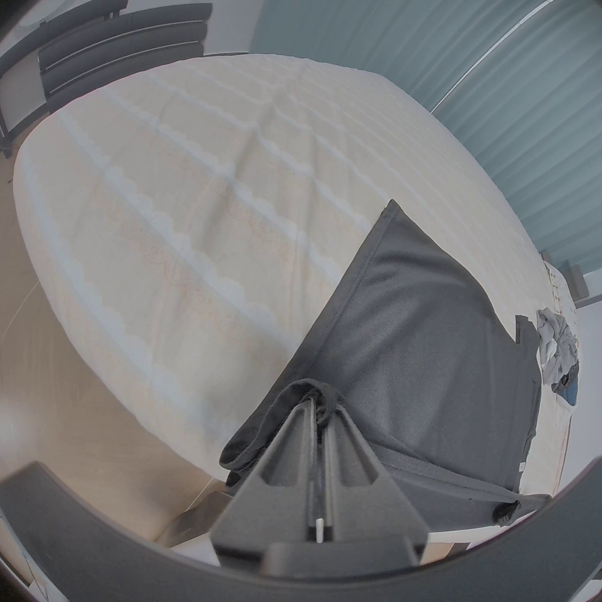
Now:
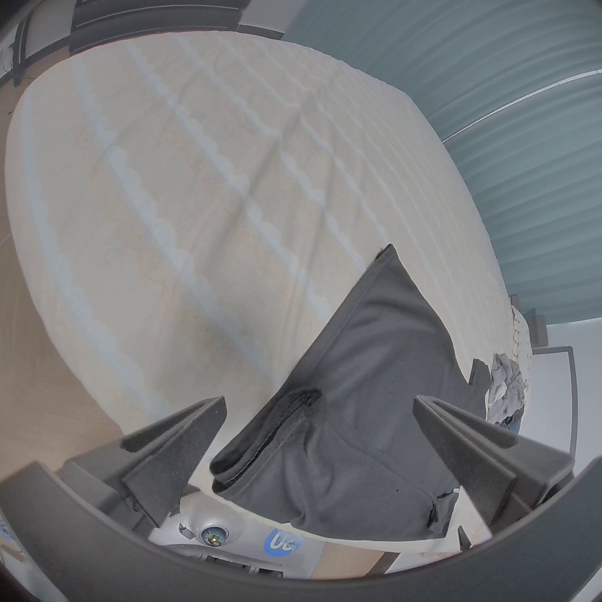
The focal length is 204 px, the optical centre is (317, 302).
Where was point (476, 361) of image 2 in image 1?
[519, 317]
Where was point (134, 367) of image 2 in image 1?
[142, 346]
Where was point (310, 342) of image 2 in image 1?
[322, 303]
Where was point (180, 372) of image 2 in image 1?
[187, 345]
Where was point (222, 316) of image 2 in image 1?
[224, 285]
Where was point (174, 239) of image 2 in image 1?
[172, 225]
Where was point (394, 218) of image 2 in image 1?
[391, 180]
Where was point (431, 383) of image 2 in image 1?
[473, 341]
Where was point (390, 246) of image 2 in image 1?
[391, 201]
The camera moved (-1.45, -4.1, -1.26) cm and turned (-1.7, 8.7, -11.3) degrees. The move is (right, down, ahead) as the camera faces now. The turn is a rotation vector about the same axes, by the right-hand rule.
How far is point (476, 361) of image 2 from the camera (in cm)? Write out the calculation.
Match in image 1: (519, 317)
Lens distortion: too large to triangulate
Estimated depth ~ 41.3 cm
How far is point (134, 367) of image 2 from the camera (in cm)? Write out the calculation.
Match in image 1: (142, 346)
Lens distortion: too large to triangulate
Estimated depth ~ 10.1 cm
